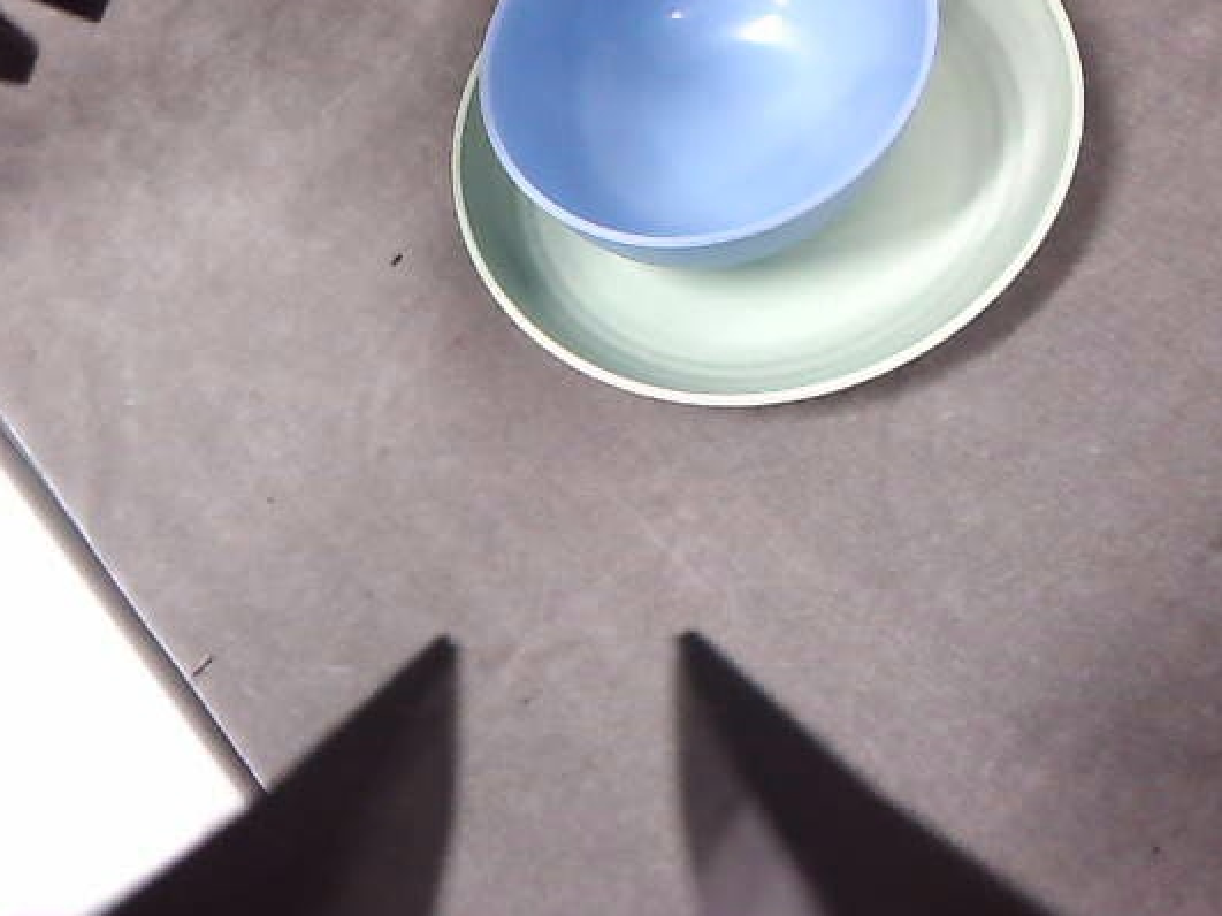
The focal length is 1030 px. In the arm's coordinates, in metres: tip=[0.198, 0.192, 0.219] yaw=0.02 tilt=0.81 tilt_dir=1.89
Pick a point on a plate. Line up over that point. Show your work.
Plate: pixel (811, 321)
Going straight down, the gripper lands at: (763, 780)
Gap right in the image ~ 0.026 m
Gap up in the image ~ 0.138 m
Image right, in the arm's axes = (cos(yaw), sin(yaw)) = (cos(0.02), sin(0.02)) = (1.000, 0.020)
Image up, in the arm's axes = (-sin(yaw), cos(yaw)) = (-0.020, 1.000)
Move = gap right * image right + gap up * image up = 0.026 * (1.000, 0.020) + 0.138 * (-0.020, 1.000) = (0.023, 0.139) m
New position = tip + move = (0.198, 0.192) + (0.023, 0.139) = (0.221, 0.331) m
Length of the move = sqrt(0.023**2 + 0.139**2) = 0.141 m
Lined up before moving (within 0.02 m)? 0.141 >= 0.02, so no
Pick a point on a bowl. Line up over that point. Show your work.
Bowl: pixel (709, 49)
Going straight down, the gripper lands at: (763, 780)
Gap right in the image ~ 0.001 m
Gap up in the image ~ 0.241 m
Image right, in the arm's axes = (cos(yaw), sin(yaw)) = (cos(0.02), sin(0.02)) = (1.000, 0.020)
Image up, in the arm's axes = (-sin(yaw), cos(yaw)) = (-0.020, 1.000)
Move = gap right * image right + gap up * image up = 0.001 * (1.000, 0.020) + 0.241 * (-0.020, 1.000) = (-0.004, 0.241) m
New position = tip + move = (0.198, 0.192) + (-0.004, 0.241) = (0.194, 0.433) m
Length of the move = sqrt((-0.004)**2 + 0.241**2) = 0.241 m
Lined up before moving (within 0.02 m)? 0.241 >= 0.02, so no
